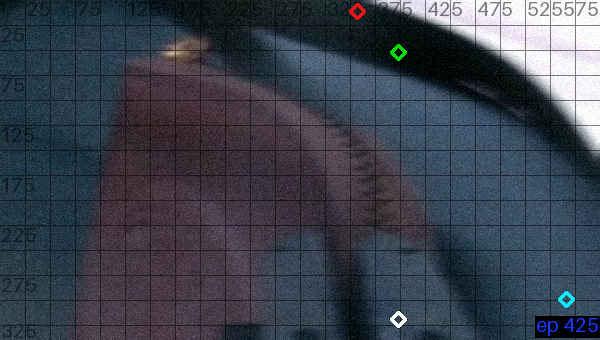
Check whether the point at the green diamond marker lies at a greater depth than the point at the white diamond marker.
Yes.

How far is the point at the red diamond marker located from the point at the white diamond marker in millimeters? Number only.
99

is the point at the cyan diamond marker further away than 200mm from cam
No.

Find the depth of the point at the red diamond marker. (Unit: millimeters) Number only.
165

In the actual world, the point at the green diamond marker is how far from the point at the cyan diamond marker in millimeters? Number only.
72

